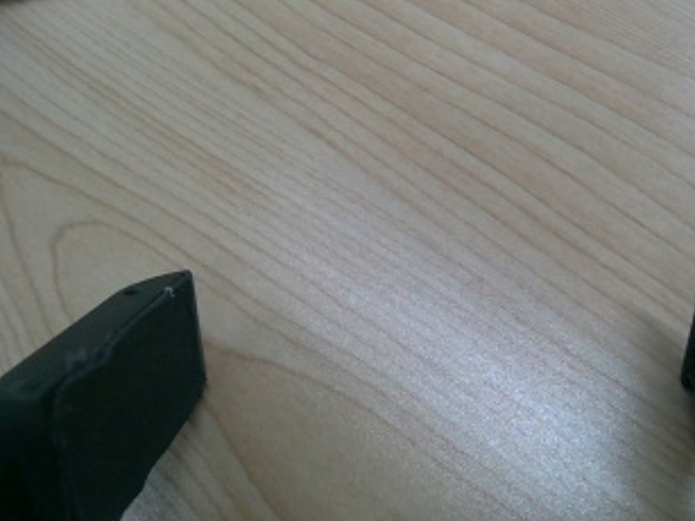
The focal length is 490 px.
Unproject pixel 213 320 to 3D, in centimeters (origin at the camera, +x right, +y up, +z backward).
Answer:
(-2.7, -1.2, -10.4)

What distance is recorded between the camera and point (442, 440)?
0.293 ft

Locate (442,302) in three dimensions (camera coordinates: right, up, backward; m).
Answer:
(0.020, -0.009, -0.101)

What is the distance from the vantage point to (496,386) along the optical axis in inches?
3.64

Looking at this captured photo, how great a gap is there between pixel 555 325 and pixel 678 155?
0.186ft

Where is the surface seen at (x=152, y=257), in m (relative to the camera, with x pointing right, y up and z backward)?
(-0.042, 0.001, -0.112)

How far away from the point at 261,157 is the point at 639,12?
0.117m

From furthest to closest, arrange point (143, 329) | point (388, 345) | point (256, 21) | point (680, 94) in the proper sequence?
point (256, 21) → point (680, 94) → point (388, 345) → point (143, 329)

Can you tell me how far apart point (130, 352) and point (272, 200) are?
5.6 cm

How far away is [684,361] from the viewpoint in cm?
8.4

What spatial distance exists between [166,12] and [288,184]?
0.075 meters

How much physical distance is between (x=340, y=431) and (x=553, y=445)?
0.129 feet

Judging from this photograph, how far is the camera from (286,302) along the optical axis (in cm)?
10.4

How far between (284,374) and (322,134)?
0.060 metres

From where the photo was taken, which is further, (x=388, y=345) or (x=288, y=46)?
(x=288, y=46)

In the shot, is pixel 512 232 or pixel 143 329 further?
pixel 512 232

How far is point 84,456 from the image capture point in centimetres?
6.0

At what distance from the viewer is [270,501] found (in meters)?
0.088

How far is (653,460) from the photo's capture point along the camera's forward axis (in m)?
0.084

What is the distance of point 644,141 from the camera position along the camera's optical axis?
0.114 metres

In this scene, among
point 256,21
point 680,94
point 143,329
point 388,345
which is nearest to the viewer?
point 143,329

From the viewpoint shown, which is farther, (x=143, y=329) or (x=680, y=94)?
(x=680, y=94)

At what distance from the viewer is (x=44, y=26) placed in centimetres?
15.2
